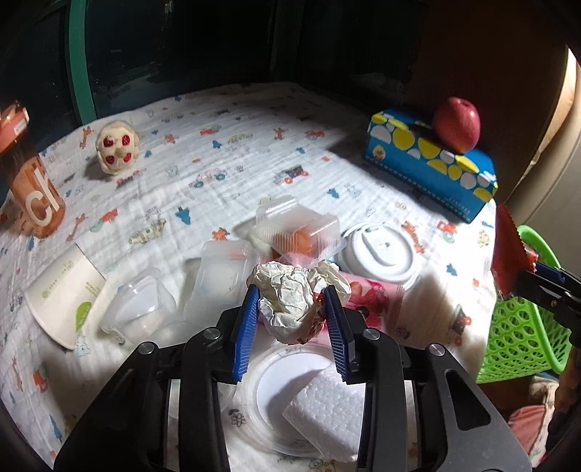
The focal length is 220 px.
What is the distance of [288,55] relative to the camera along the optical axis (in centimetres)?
57.9

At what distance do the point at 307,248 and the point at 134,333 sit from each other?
0.178 meters

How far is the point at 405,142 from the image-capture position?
28.0cm

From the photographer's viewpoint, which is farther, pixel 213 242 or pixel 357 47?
pixel 357 47

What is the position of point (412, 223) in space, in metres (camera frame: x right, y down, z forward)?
(0.159, -0.014, 0.266)

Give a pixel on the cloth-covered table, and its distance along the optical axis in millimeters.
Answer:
[225, 163], 305 millimeters

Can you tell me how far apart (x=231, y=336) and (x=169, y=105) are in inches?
22.74

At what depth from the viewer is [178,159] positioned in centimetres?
30.7

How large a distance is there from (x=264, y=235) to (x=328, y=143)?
0.243 m

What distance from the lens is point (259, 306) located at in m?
0.124

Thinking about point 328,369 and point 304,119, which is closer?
point 328,369

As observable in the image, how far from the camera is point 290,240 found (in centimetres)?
20.5

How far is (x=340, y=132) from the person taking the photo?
414mm

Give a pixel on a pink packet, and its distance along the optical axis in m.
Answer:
(370, 294), 0.179 m

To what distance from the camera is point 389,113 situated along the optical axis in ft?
1.017

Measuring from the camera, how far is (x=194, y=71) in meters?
0.433

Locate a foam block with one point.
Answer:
(327, 407)

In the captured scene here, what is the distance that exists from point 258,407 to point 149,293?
0.383 ft

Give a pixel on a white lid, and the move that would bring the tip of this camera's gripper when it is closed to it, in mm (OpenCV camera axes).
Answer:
(381, 251), offset (90, -18, 81)

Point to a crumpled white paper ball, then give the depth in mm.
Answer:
[287,309], 121 mm

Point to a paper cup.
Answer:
(62,291)

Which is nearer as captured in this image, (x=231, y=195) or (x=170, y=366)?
(x=170, y=366)

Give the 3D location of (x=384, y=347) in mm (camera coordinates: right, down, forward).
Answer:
(33, 40, 68)
